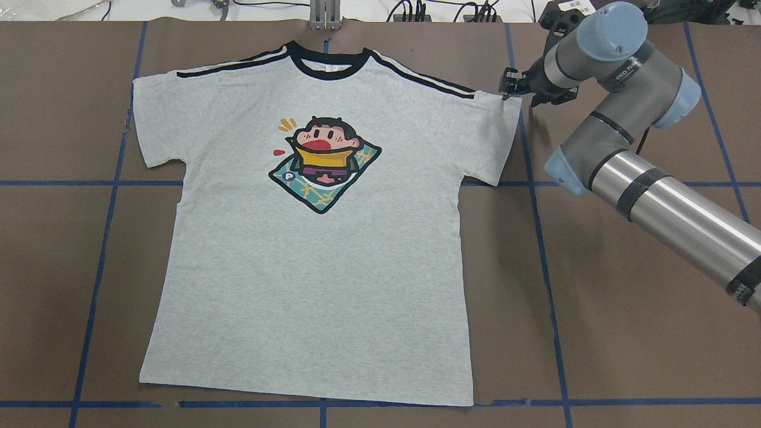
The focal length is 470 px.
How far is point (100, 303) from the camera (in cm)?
81.5
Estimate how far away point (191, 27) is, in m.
1.031
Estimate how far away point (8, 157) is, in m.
0.908
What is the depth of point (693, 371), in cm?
78.7
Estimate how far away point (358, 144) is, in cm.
93.2
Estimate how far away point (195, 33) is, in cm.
102.6
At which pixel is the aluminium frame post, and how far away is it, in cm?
(324, 14), 99.0 cm
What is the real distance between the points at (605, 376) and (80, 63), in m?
1.181
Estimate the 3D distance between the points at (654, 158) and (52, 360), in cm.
117.5
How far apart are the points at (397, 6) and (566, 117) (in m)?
0.502
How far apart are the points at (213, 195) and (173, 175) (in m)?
0.091
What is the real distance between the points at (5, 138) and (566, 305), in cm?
111.6
